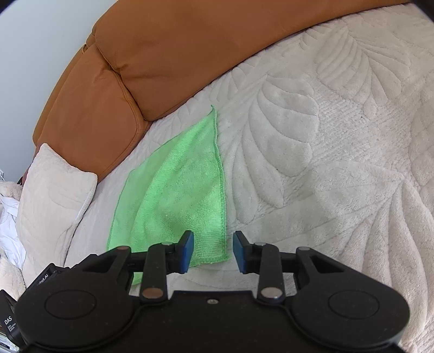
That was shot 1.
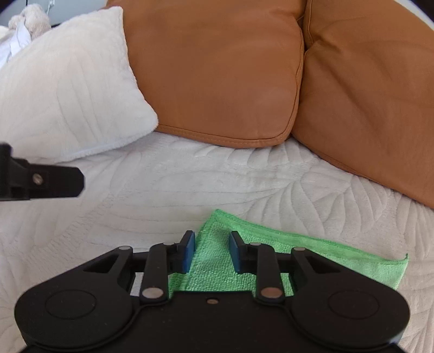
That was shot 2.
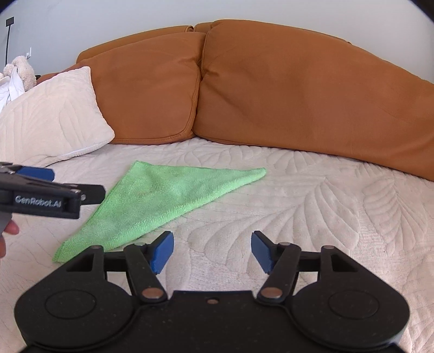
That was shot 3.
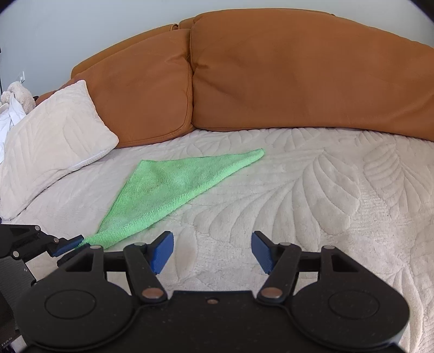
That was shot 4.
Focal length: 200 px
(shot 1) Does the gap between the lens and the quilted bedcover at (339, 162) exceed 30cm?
No
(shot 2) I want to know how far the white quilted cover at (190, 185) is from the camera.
22.4cm
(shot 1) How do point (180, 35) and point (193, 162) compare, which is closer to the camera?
Point (193, 162)
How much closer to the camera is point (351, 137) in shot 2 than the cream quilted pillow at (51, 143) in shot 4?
14.1cm
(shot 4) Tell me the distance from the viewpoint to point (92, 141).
42.4cm
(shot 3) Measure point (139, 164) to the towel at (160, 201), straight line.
12.2cm
